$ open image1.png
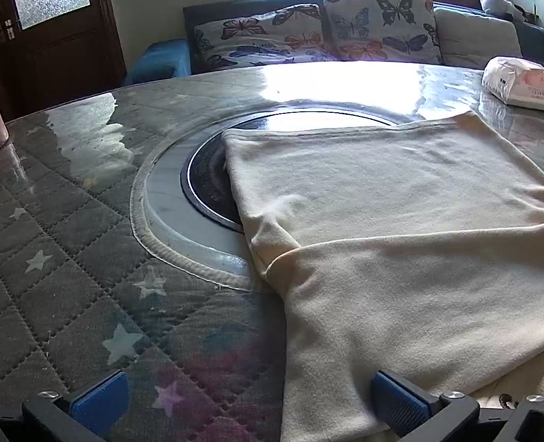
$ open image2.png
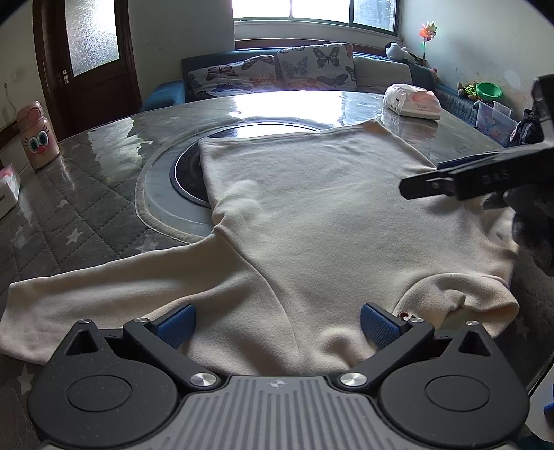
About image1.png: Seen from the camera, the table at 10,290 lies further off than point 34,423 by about 157 mm.
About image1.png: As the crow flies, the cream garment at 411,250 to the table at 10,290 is 269 mm.
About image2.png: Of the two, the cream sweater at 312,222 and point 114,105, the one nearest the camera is the cream sweater at 312,222.
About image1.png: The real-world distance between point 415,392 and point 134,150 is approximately 357 mm.
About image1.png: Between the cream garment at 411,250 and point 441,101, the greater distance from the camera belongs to point 441,101.
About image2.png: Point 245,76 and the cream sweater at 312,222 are 1710 mm apart.
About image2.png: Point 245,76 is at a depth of 1479 mm.
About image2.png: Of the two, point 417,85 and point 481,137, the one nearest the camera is point 481,137.
